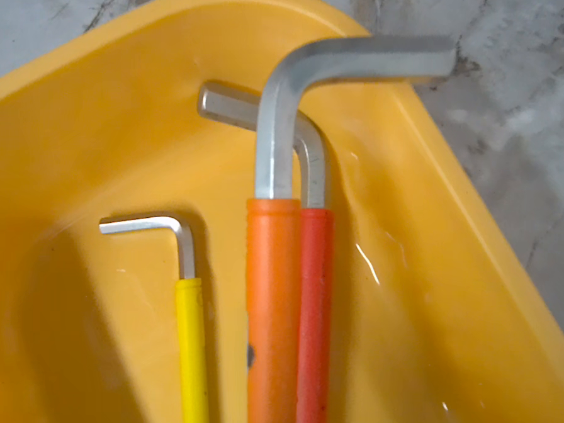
As far as I can tell, the point at column 342, row 340 is 15.3 centimetres from the camera.
The camera sees the point at column 229, row 191 at a depth of 16.5 centimetres.
The point at column 81, row 160 lies at roughly 13.9 centimetres from the camera.
From where the picture was taken, the point at column 396, row 155 is about 12.1 centimetres away.
Along the camera's viewing axis, the point at column 306, row 150 is 14.8 centimetres out.
The point at column 100, row 304 appears at a camera distance of 15.9 centimetres.
